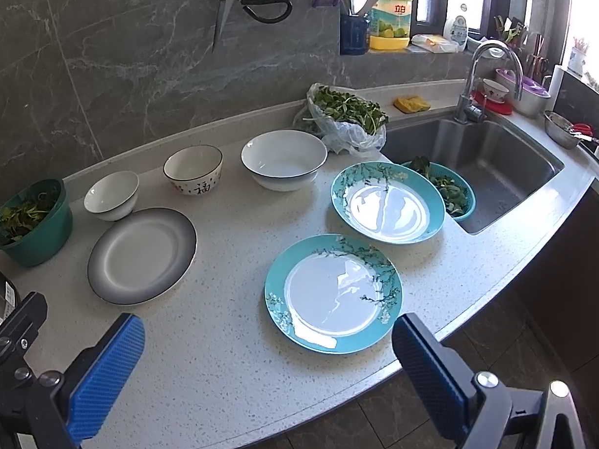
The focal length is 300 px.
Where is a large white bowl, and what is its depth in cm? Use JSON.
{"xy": [284, 159], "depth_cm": 59.3}
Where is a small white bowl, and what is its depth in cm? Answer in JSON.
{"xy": [112, 195], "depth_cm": 53.8}
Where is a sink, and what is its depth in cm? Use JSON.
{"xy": [477, 164], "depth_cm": 97.4}
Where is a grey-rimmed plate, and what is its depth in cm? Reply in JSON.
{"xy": [142, 261], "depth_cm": 44.9}
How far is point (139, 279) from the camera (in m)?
0.425
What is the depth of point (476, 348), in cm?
102.3
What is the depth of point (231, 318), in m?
0.377
